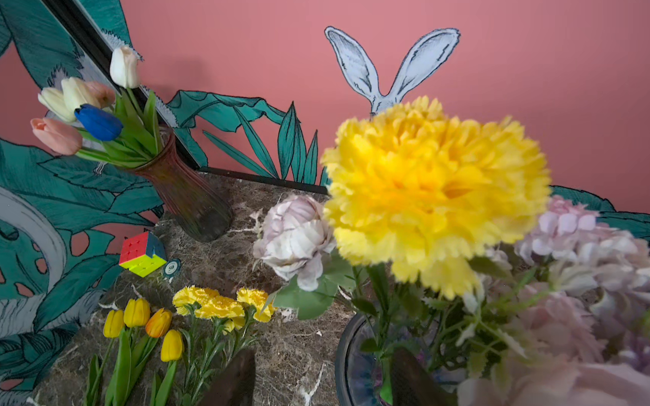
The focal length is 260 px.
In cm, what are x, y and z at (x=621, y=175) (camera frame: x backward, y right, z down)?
(-36.5, 41.2, -3.5)

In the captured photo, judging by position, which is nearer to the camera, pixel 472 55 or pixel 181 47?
pixel 472 55

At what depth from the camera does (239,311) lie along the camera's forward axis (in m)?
0.40

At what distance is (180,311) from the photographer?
1.417 feet

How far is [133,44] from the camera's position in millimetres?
473

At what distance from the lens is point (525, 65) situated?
0.31 meters

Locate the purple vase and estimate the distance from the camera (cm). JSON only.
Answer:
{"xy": [343, 358], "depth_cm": 18.8}

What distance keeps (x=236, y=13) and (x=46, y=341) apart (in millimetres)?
661

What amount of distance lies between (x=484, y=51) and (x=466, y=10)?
0.05m

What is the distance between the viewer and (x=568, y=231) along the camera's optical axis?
11.6 cm

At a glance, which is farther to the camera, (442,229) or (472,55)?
(472,55)

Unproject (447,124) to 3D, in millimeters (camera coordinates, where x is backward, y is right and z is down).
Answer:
(-85, 40, -23)

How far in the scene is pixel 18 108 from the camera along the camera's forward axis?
1.342ft

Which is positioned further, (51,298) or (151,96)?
(51,298)

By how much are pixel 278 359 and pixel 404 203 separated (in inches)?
15.87

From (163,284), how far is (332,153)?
21.79 inches

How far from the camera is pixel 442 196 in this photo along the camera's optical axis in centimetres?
7.2

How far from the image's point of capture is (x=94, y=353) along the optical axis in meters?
0.45
